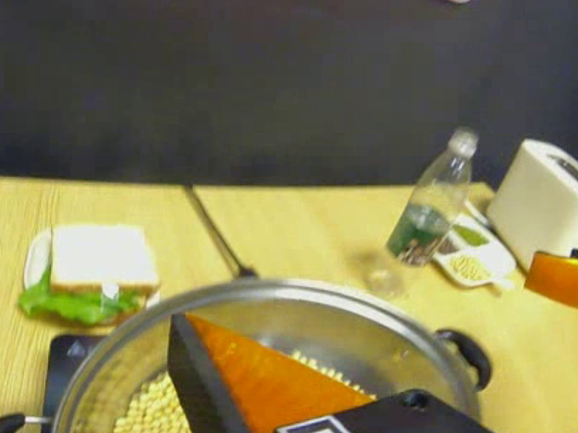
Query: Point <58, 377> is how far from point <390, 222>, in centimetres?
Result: From point <390, 222> to point <58, 377> it is 57 cm.
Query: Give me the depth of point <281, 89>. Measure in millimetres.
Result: Point <281, 89> lies at roughly 619 mm from the camera.
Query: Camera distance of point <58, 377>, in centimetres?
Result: In this image, the depth of point <58, 377> is roughly 28 cm.
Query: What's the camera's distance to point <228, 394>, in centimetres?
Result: Point <228, 394> sits 11 cm from the camera.
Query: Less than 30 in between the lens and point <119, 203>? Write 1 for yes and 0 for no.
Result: 1
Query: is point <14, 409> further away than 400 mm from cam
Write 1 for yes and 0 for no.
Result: 0
